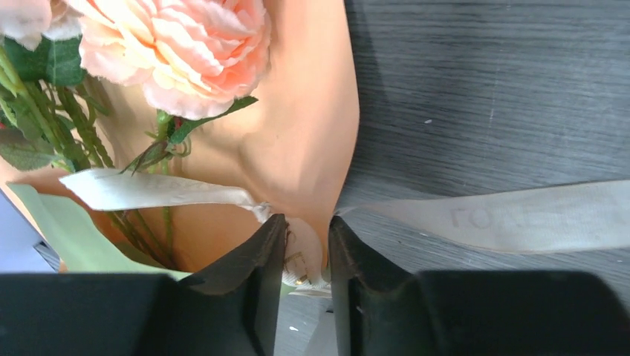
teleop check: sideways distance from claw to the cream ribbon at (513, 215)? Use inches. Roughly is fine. Right 4 in.
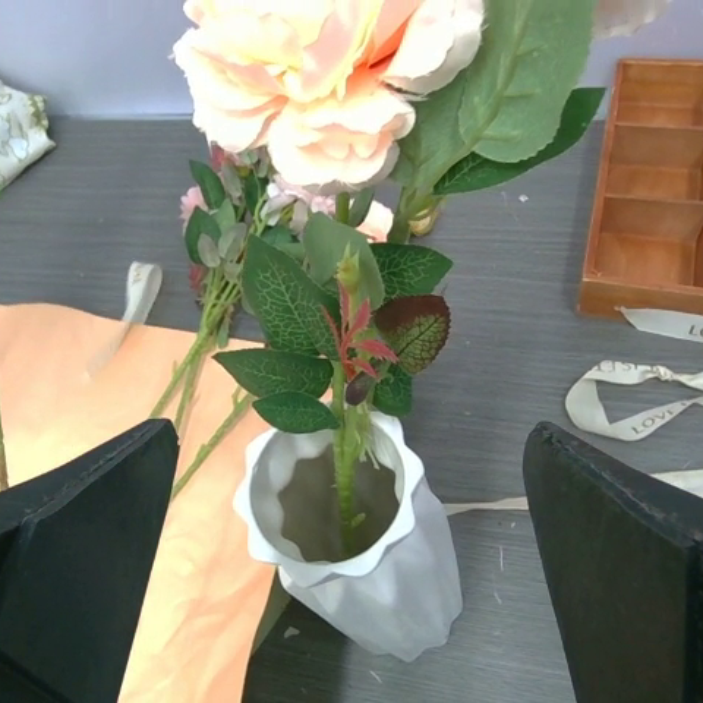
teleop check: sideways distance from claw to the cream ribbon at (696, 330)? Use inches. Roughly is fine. Right 10 in.
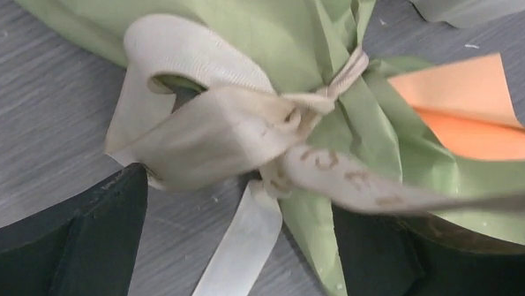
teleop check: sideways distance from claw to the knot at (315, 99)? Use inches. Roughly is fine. Right 1 in.
